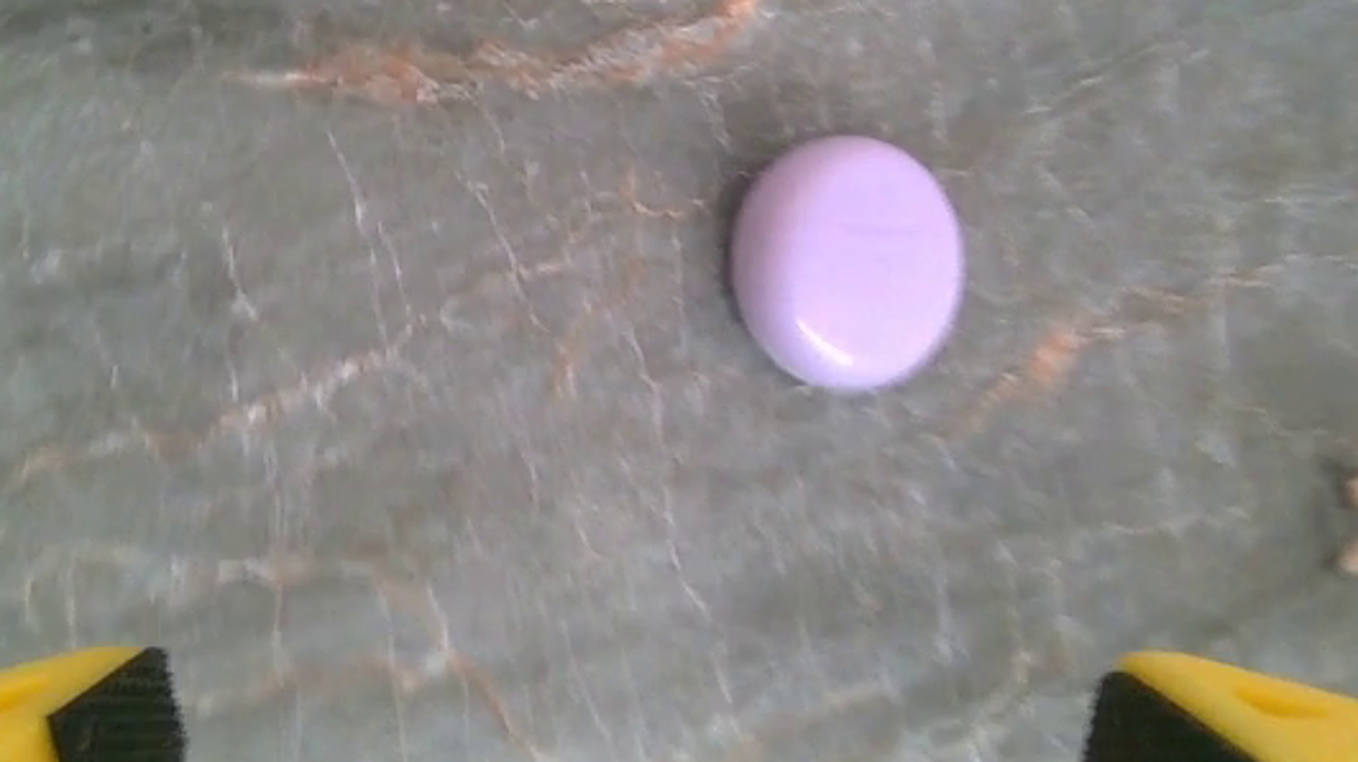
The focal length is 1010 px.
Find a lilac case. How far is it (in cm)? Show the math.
Location: (850, 262)
Endpoints: (847, 136), (847, 389)
Size in pixels = 389 - 136 = 253 px
Actual size ≈ 4.8 cm
Depth = focal length * actual size / size in pixels = 1010 * 4.8 / 253 = 19.2 cm
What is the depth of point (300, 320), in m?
0.165
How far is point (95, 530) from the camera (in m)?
0.152
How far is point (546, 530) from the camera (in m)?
0.183
